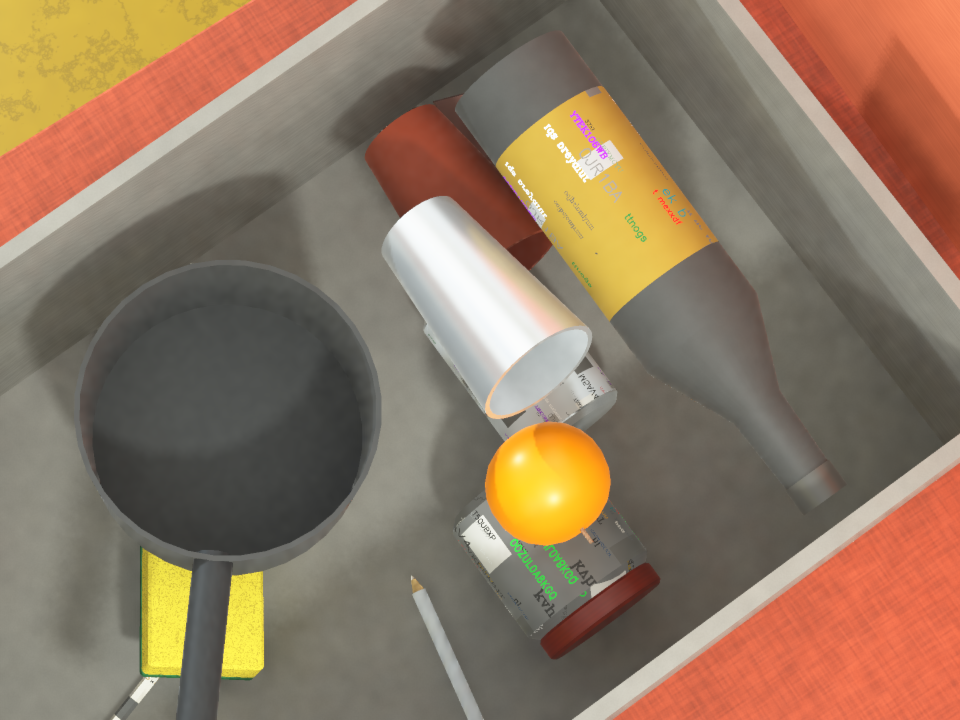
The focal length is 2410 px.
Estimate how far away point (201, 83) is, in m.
1.565
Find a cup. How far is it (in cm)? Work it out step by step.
Pixel: (484, 307)
Edges: (393, 226), (555, 388)
Size in the image = sqrt((555 - 393)^2 + (388 - 226)^2) = 229 px
Real size ≈ 13.0 cm
Depth = focal length * real size / size in the image = 2410 * 13.0 / 229 = 136.8 cm
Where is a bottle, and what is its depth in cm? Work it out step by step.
Pixel: (640, 249)
Edges: (500, 60), (825, 499)
Size in the image = sqrt((825 - 500)^2 + (499 - 60)^2) = 546 px
Real size ≈ 30.1 cm
Depth = focal length * real size / size in the image = 2410 * 30.1 / 546 = 132.9 cm
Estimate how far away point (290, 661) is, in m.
1.489
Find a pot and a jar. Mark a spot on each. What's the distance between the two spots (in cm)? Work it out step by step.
Pot: at (226, 432), depth ≈ 142.4 cm
Jar: at (559, 575), depth ≈ 141.0 cm
Gap in the image plane ≈ 21.3 cm
Depth gap = 142.4 - 141.0 = 1.4 cm
Straight-line distance = sqrt(gap in the image plane^2 + depth gap^2) = sqrt(21.3^2 + 1.4^2) = 21.3 cm
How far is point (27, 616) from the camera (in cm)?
149.6
